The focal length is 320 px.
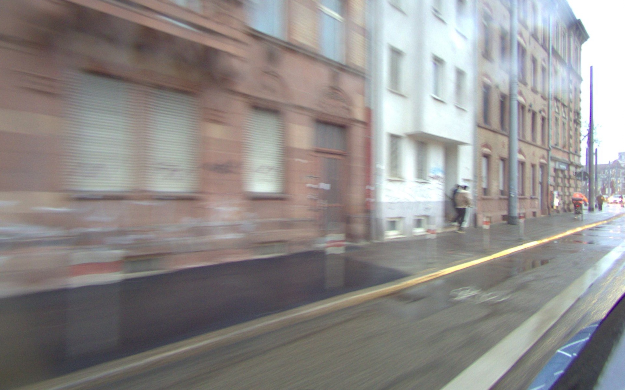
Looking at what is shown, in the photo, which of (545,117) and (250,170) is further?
(545,117)

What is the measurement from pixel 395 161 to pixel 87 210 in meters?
8.69

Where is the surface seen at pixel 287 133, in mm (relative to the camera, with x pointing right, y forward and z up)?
(-511, 7828, 1343)

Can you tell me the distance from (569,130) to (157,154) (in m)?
31.5

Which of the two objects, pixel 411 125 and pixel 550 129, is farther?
pixel 550 129

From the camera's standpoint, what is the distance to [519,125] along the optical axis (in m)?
18.7

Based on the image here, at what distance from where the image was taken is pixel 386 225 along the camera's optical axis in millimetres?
10272

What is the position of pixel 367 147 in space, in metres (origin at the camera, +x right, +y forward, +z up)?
(1.78, 9.67, 1.26)

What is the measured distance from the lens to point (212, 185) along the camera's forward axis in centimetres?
651

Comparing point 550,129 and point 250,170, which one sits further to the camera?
point 550,129

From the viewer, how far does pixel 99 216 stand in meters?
5.29

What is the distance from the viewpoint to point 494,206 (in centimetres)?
1607

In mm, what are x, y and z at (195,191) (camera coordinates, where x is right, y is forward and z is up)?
(-2262, 6457, -15)

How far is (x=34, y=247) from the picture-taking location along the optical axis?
468cm

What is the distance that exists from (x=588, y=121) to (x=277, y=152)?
39.3 meters

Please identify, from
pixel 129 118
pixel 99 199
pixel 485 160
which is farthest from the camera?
pixel 485 160

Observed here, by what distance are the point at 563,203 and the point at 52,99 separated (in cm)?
3124

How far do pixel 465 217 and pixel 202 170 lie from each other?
10207 mm

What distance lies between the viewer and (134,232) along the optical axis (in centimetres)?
554

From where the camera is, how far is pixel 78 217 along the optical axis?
512 cm

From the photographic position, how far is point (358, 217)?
934 centimetres

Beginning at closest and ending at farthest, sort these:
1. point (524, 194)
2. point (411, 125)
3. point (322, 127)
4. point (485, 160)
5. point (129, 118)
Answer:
1. point (129, 118)
2. point (322, 127)
3. point (411, 125)
4. point (485, 160)
5. point (524, 194)

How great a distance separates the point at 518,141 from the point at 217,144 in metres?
15.1
